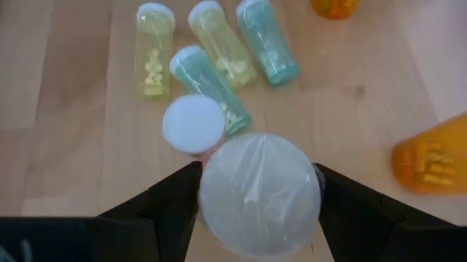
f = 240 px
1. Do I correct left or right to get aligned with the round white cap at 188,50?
left
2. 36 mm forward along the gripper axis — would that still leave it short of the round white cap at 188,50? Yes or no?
yes
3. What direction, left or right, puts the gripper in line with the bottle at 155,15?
left
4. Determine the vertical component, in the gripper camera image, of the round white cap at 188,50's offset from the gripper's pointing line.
54 mm up
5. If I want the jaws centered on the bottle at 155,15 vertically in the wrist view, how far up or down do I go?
77 mm up
